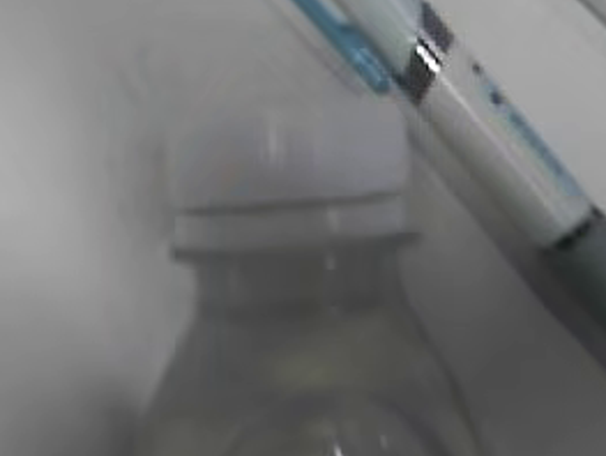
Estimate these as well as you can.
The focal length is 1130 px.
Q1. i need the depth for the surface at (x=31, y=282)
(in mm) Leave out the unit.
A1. 176

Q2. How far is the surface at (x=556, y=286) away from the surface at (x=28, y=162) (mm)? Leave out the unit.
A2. 88

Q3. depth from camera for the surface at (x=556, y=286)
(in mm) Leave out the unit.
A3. 189

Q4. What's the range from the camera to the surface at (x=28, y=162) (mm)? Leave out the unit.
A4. 175

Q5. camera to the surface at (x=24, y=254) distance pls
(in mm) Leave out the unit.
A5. 175

